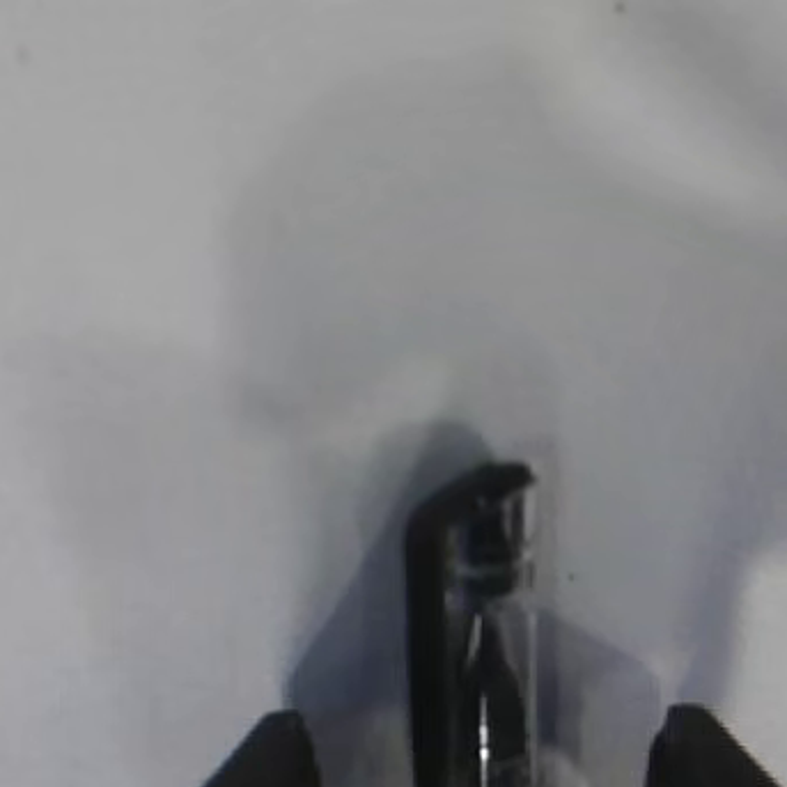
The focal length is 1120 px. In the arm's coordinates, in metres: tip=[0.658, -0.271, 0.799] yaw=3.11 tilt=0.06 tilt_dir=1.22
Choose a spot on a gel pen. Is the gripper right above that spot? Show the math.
Gel pen: pixel (487, 760)
Where the gripper would land: (475, 742)
Offset right in the image ~ 0.001 m
Offset up in the image ~ 0.002 m
Image right, in the arm's axes = (cos(yaw), sin(yaw)) = (cos(3.11), sin(3.11)) = (-1.000, 0.032)
Image up, in the arm's axes = (-sin(yaw), cos(yaw)) = (-0.032, -1.000)
Move = offset right * image right + offset up * image up = 0.001 * (-1.000, 0.032) + 0.002 * (-0.032, -1.000) = (-0.001, -0.002) m
Target = tip + move = (0.658, -0.271) + (-0.001, -0.002) = (0.657, -0.273) m
Distance to move = sqrt((-0.001)**2 + (-0.002)**2) = 0.002 m
Lined up (within 0.02 m)? 0.002 < 0.02, so yes
